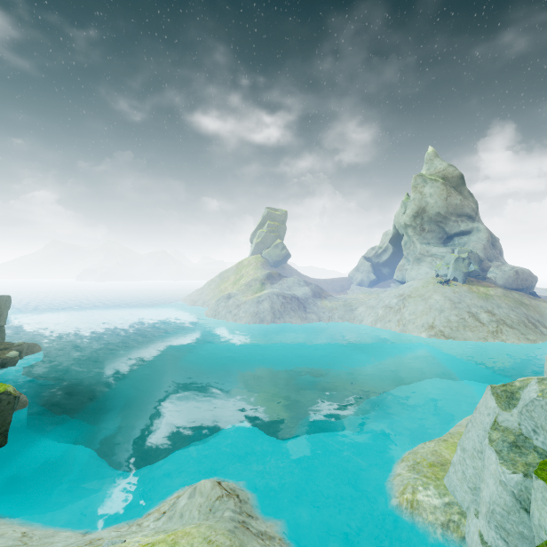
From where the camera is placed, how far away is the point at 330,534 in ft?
28.1

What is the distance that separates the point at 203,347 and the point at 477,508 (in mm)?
35119

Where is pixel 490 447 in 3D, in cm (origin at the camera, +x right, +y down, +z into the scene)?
(569, 456, 734)

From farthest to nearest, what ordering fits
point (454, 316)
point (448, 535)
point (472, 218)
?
point (472, 218) → point (454, 316) → point (448, 535)

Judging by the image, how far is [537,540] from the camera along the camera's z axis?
5837 millimetres

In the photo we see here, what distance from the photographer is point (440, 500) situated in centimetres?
901

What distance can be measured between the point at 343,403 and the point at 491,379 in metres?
14.9

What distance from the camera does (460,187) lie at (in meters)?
54.0

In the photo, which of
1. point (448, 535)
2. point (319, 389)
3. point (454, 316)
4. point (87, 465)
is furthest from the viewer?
point (454, 316)

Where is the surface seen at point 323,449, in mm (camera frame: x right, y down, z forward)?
(2253, 7921, 12590)

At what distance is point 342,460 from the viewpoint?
467 inches

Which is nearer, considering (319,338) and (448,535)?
(448,535)

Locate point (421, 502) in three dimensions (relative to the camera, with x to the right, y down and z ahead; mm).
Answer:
(4739, 7339, 8958)

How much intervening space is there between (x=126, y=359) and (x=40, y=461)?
3070 cm

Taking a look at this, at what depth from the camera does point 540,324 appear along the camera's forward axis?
3618 cm

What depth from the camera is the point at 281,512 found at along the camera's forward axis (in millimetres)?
9161

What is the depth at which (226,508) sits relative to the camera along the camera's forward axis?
8422 millimetres

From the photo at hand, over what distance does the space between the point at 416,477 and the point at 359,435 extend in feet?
13.5

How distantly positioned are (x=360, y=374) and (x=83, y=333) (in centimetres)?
5920

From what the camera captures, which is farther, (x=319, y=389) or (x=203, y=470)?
(x=319, y=389)

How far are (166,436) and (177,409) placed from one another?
27.1 feet

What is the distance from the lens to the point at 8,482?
1154 centimetres

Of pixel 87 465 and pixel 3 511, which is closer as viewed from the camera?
pixel 3 511
